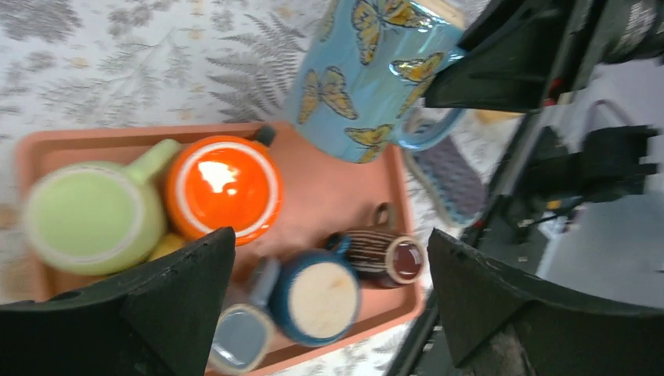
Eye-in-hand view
**Question:** Moving forward 9 in along where it's aimed, does the hand stay short of the butterfly mug seen at (384, 45)?
a. No b. Yes
**Answer:** a

**Question:** What is the lateral distance, with direction, from the gripper tips to the butterfly mug seen at (384, 45)?
a. 1.2 in to the right b. 1.2 in to the left
**Answer:** a

**Question:** Given the gripper's current pointing direction, how far ahead of the fingertips is the orange mug seen at (225, 187)?
a. 3.0 in b. 1.8 in
**Answer:** a

**Question:** how far left-right is the brown striped cup seen at (384, 254) relative to the hand
a. 1.8 in to the right b. 1.8 in to the left
**Answer:** a

**Question:** Does reaching the orange mug seen at (225, 187) mean moving the hand left or right?
a. left b. right
**Answer:** a

**Question:** What's the distance between the gripper's fingertips and the tray seen at (330, 184)?
a. 8.8 in b. 17.4 in c. 4.5 in
**Answer:** a

**Question:** how far do the fingers have to go forward to get to the brown striped cup seen at (384, 254)
a. 23.1 in b. 2.5 in c. 11.1 in d. 5.3 in
**Answer:** b

